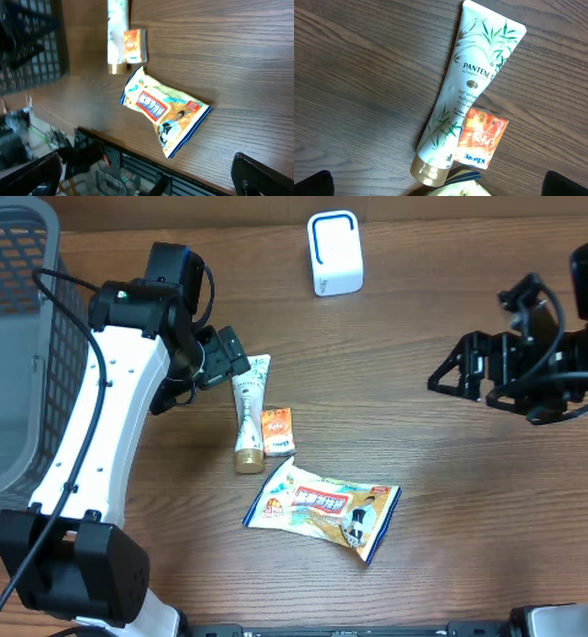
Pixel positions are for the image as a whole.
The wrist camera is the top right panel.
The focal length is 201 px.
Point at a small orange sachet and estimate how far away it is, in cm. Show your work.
Position in the image: (481, 139)
Opposite edges: (469, 165), (489, 113)
Apparent size = sqrt((489 - 469)^2 + (165 - 113)^2) = 56 px
Actual size ≈ 7.4 cm
Depth = focal length * actual size / apparent size = 201 * 7.4 / 56 = 26.6 cm
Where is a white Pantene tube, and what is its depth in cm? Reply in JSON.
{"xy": [468, 92], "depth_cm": 21.1}
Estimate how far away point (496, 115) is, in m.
0.275
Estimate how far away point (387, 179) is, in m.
0.291
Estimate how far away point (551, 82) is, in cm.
26.9
